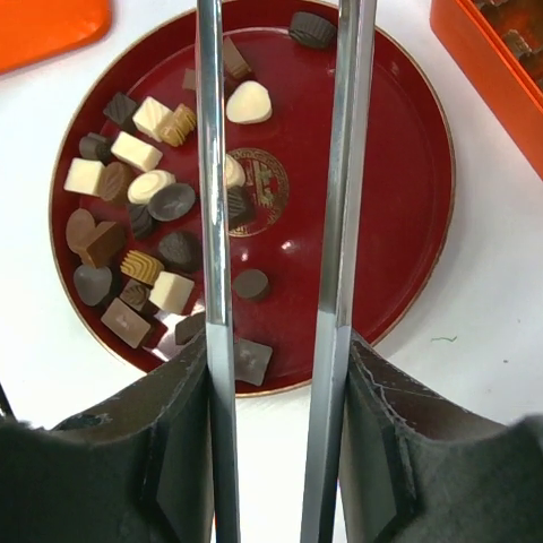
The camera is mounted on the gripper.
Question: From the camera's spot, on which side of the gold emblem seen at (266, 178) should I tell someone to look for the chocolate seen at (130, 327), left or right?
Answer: Left

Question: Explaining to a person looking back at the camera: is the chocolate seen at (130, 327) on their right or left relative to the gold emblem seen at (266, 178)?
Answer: Right

